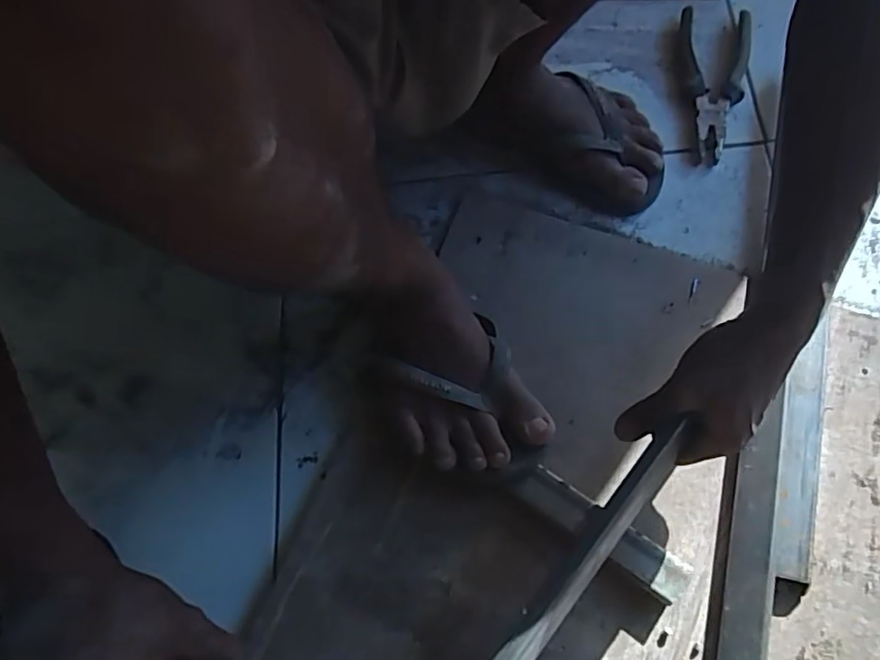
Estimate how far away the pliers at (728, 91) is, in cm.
65.9
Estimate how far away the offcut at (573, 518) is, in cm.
51.2
